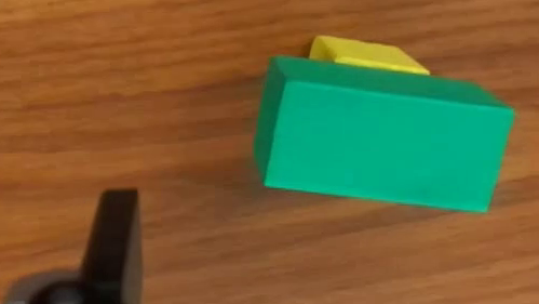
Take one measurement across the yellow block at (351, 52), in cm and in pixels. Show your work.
True size ≈ 3.3 cm
Endpoints: (310, 46), (419, 62)
Apparent size = √((419 − 310)² + (62 − 46)²) = 110 px
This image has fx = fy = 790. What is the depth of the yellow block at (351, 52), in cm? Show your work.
Distance = focal length × true size ÷ apparent size = 790 × 3.3 ÷ 110 = 23.7 cm
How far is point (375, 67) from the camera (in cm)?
22.2
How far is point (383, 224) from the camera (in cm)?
27.4
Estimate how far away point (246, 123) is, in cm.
26.0
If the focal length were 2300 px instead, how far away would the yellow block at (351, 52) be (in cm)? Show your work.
Distance = focal length × true size ÷ apparent size = 2300 × 3.3 ÷ 110 = 69.0 cm
